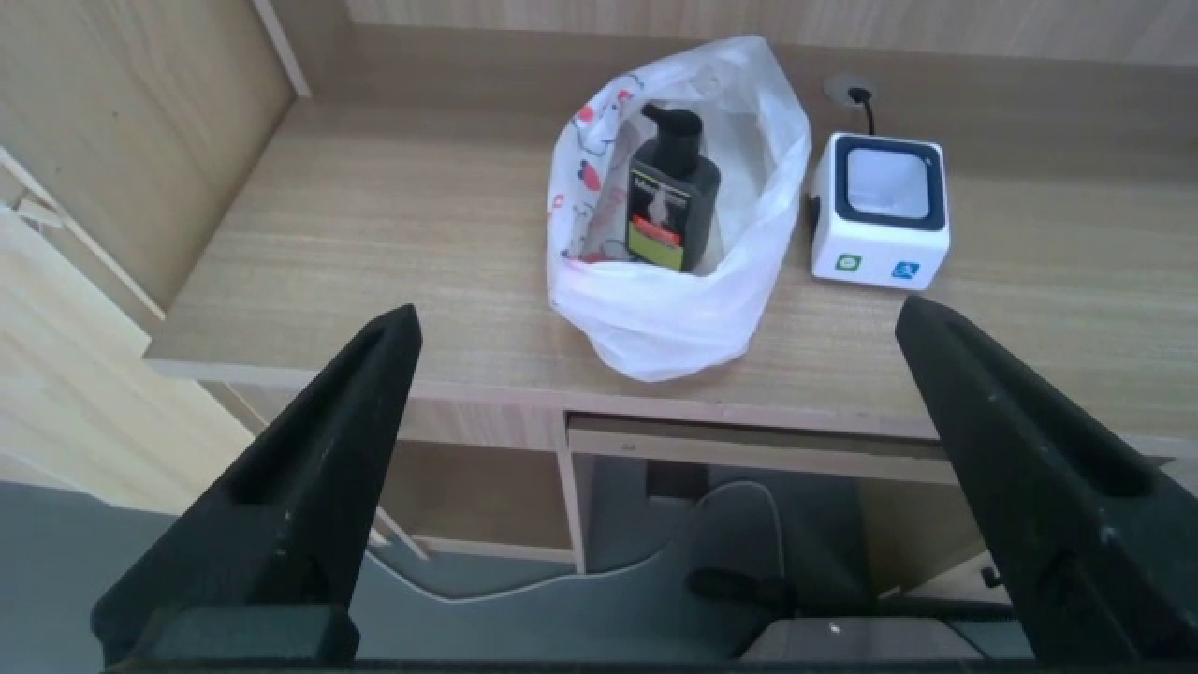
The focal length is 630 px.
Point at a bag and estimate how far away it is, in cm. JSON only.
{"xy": [667, 321], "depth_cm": 41.3}
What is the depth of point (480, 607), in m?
1.038
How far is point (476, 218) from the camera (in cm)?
55.1
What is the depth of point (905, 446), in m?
0.516
